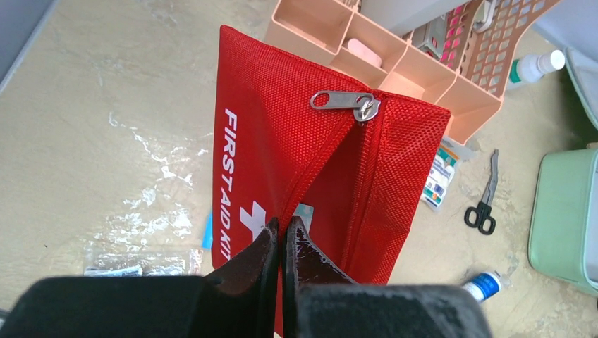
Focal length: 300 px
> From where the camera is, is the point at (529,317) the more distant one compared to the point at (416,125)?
yep
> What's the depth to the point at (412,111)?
105 millimetres
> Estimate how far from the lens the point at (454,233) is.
486 millimetres
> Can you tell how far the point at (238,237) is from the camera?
183 millimetres
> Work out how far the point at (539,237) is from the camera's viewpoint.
512 millimetres
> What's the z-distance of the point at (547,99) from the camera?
563 millimetres
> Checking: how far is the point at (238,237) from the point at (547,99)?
651 millimetres
